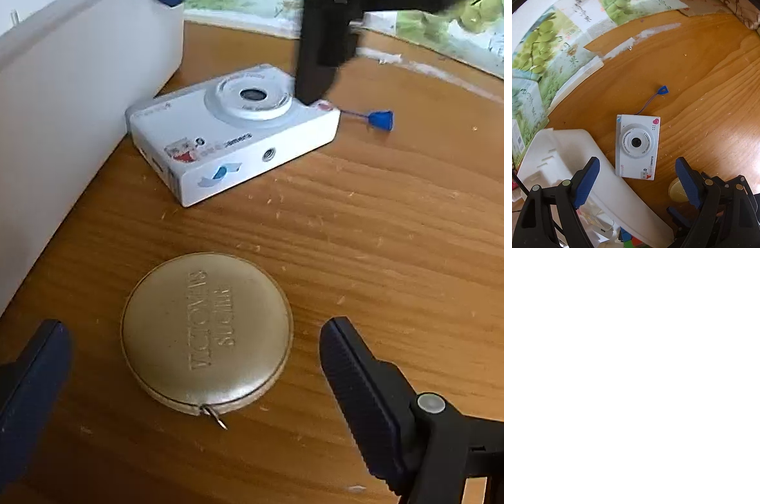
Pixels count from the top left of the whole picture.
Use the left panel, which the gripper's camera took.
Query: How wide is the gold round tape measure at (206, 336) where the fingers would close on it? I need it in cm. No need to be exact.
Result: 5 centimetres
Query: What is the distance between the camera and the gold round tape measure at (206, 336)? I need it in cm. No need to be exact.
Result: 11 centimetres
